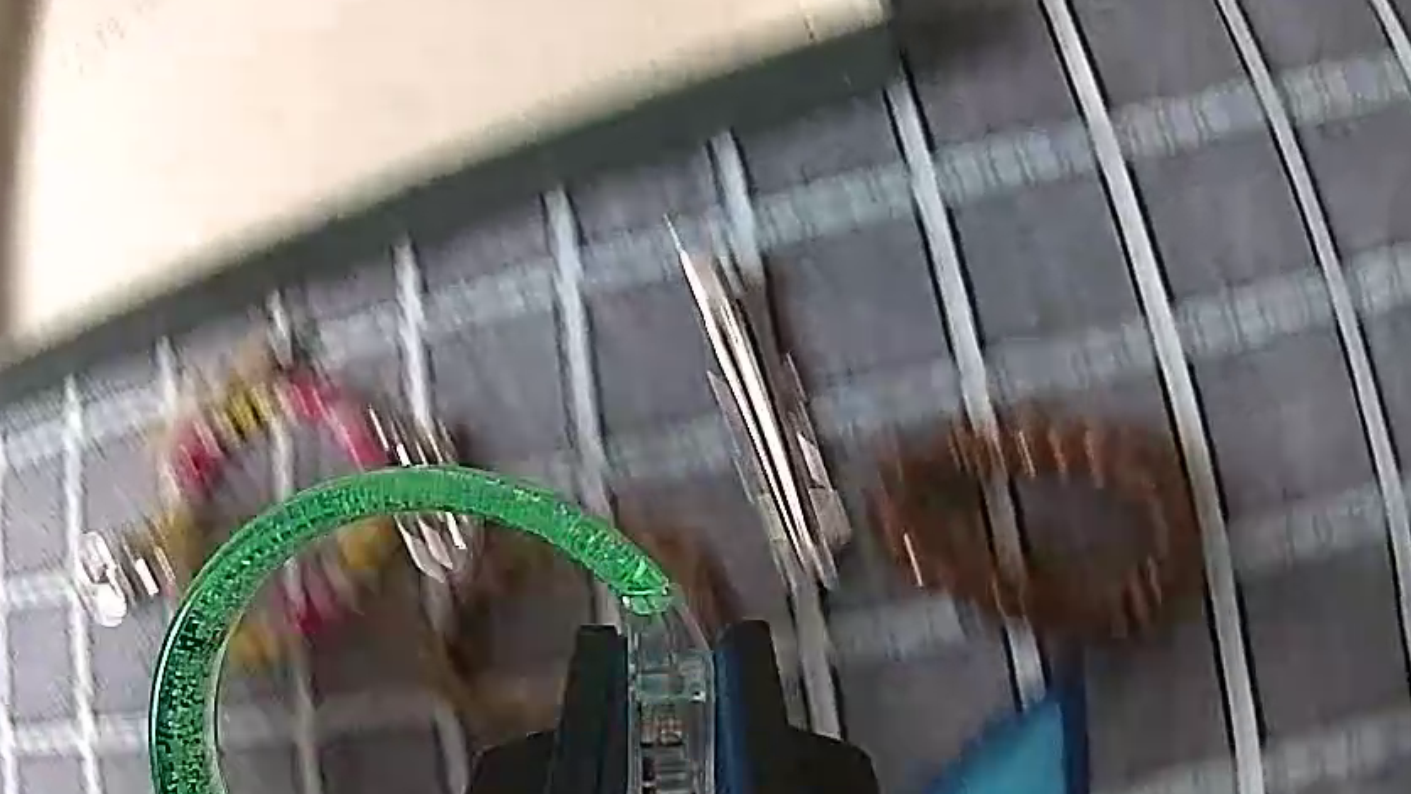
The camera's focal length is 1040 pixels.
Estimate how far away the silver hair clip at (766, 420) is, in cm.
20.8
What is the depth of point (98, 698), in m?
0.239
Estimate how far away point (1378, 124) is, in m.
0.174
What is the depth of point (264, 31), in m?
0.262
